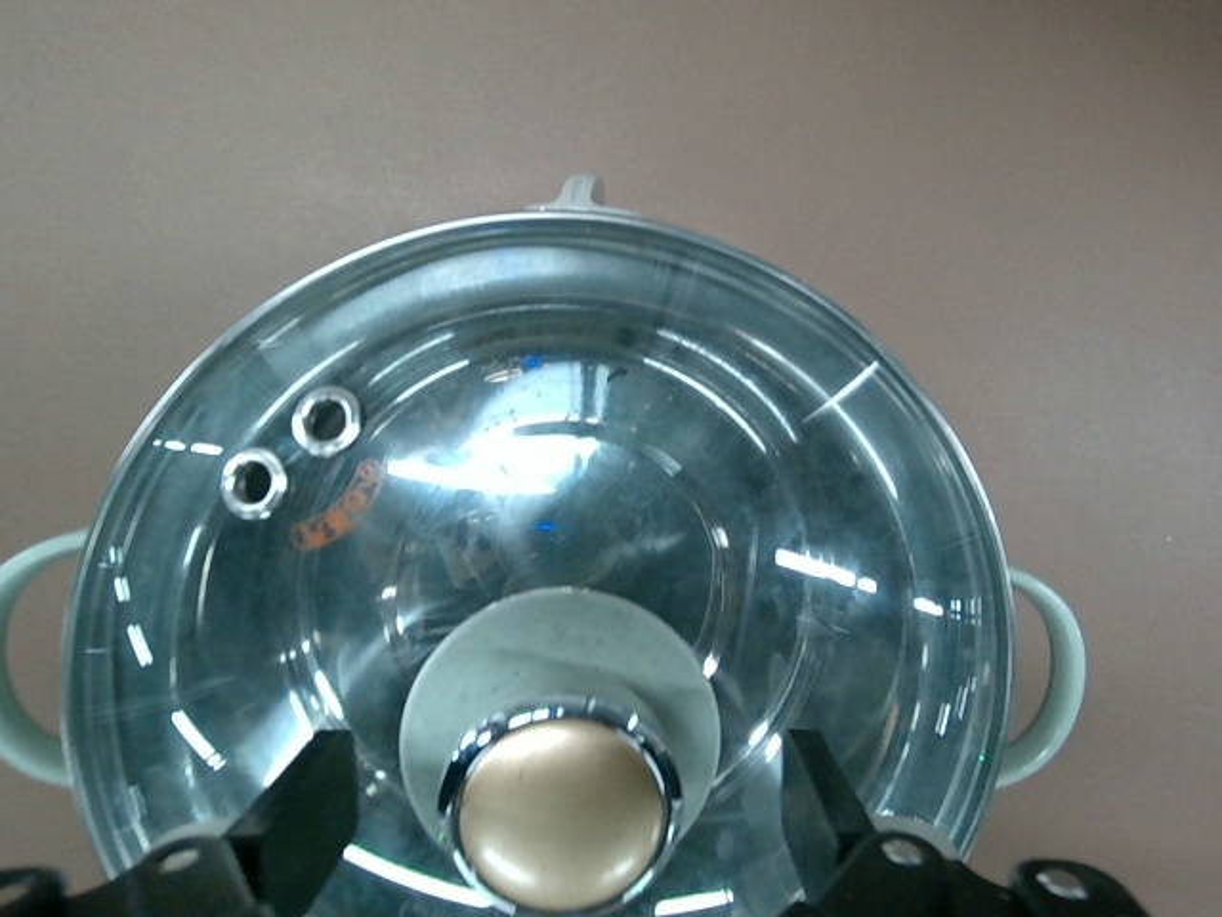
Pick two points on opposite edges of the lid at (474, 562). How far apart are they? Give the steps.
Physical size ≈ 22.1 cm
Edge pixels: (85, 560), (1003, 565)
Size in the image = √((1003 - 85)² + (565 - 560)²) = 918 px
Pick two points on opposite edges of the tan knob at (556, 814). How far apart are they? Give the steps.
Physical size ≈ 3.7 cm
Edge pixels: (459, 814), (667, 814)
Size in the image = 667 - 459 = 208 px
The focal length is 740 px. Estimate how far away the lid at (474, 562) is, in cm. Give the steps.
Distance = focal length × physical size / size in the image = 740 × 22.1 / 918 = 17.8 cm
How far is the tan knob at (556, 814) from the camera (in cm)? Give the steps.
Distance = focal length × physical size / size in the image = 740 × 3.7 / 208 = 13.2 cm
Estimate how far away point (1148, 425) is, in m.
0.34
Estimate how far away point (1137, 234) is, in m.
0.33
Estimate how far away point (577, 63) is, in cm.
30.3
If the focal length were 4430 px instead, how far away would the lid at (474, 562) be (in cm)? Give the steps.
Distance = focal length × physical size / size in the image = 4430 × 22.1 / 918 = 106.6 cm
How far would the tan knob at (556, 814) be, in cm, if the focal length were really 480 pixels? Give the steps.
Distance = focal length × physical size / size in the image = 480 × 3.7 / 208 = 8.5 cm
